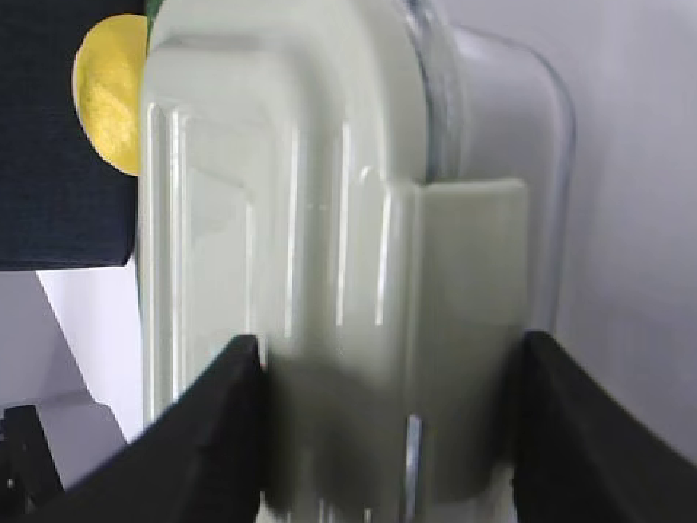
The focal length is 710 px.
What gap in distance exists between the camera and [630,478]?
76 millimetres

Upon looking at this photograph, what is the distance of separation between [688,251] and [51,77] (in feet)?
0.993

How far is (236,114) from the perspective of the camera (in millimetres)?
120

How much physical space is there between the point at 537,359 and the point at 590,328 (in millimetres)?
36

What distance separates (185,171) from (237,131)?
0.088ft

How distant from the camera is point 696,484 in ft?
0.244

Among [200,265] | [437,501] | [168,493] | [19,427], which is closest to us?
[168,493]

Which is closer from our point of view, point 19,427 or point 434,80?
point 434,80

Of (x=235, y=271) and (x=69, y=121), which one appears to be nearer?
(x=235, y=271)

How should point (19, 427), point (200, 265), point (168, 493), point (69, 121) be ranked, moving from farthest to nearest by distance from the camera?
point (19, 427)
point (69, 121)
point (200, 265)
point (168, 493)

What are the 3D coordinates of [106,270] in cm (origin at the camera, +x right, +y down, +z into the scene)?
(-15.0, 0.5, 45.9)

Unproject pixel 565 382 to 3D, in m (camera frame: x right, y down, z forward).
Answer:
(0.030, 0.017, 0.097)

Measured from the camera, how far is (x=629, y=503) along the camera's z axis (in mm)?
71

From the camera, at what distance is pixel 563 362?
103 mm

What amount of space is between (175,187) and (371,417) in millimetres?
73

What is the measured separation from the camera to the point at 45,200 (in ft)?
1.178

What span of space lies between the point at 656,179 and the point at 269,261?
6.7 centimetres

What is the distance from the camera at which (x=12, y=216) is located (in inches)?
13.96

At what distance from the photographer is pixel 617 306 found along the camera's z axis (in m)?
0.129

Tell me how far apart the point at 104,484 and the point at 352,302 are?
0.126 ft

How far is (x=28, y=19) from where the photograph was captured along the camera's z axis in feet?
1.056

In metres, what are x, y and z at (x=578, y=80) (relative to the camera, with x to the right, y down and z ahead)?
(0.043, -0.034, 0.131)

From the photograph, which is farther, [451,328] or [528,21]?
[528,21]
